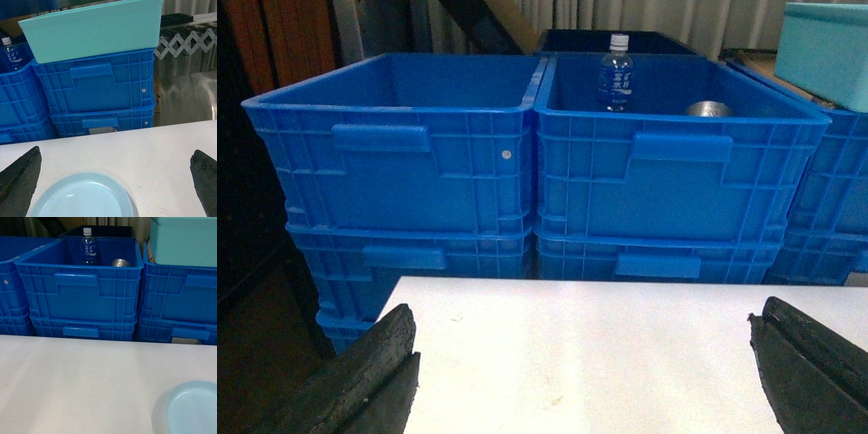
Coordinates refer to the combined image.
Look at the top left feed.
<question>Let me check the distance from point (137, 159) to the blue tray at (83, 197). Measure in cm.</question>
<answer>I get 14.8 cm.</answer>
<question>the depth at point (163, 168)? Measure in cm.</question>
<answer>Depth: 39.2 cm.</answer>
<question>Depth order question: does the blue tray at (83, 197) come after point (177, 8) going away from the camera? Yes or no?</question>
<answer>no</answer>
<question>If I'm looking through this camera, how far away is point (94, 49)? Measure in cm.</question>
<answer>43.2 cm from the camera.</answer>
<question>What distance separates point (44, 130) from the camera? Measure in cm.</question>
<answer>Its depth is about 53.4 cm.</answer>
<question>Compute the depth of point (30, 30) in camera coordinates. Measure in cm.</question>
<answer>Point (30, 30) sits about 40.7 cm away.</answer>
